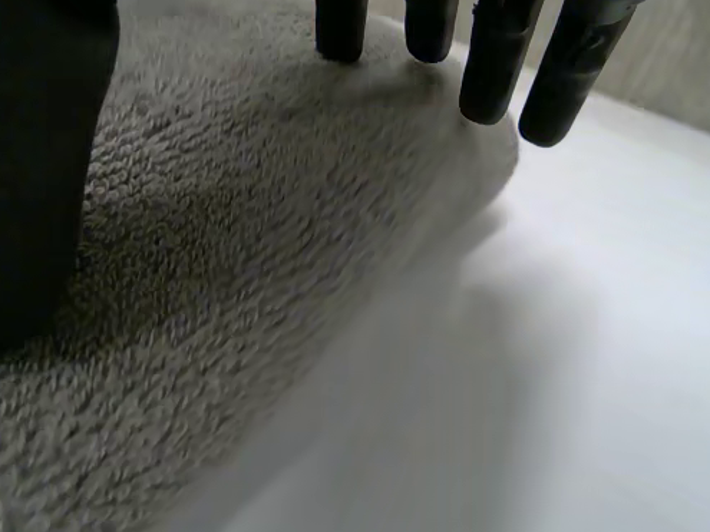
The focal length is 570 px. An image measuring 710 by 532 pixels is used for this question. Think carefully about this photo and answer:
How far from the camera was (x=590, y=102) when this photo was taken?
584mm

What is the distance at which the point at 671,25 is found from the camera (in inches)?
22.29

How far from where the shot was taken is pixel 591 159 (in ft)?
1.446

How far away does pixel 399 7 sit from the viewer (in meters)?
0.746

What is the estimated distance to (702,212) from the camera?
0.404m

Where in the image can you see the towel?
(223, 255)

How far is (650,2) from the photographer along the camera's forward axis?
1.876 feet

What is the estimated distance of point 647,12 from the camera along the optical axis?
576 millimetres

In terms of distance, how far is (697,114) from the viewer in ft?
1.881

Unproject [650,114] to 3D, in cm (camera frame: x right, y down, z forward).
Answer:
(30.2, -15.6, 59.4)
